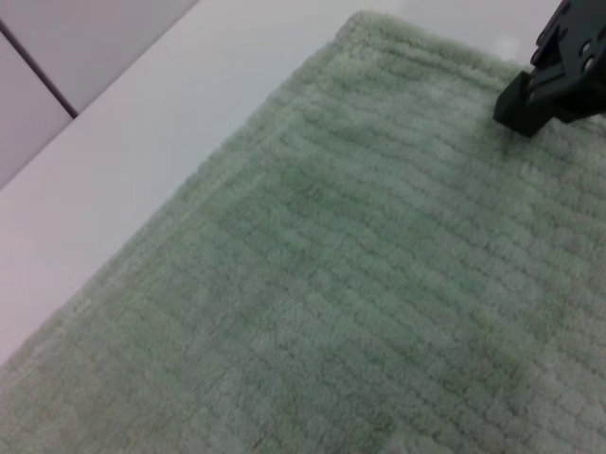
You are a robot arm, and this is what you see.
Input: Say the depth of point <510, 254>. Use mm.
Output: 237 mm.
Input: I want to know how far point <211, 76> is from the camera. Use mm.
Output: Point <211, 76> sits about 339 mm away.
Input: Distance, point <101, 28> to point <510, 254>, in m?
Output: Around 0.256 m, point to point.
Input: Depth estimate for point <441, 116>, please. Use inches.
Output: It's 11.0 in away.
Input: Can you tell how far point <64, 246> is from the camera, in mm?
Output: 298 mm from the camera.
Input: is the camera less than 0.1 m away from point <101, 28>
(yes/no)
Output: no
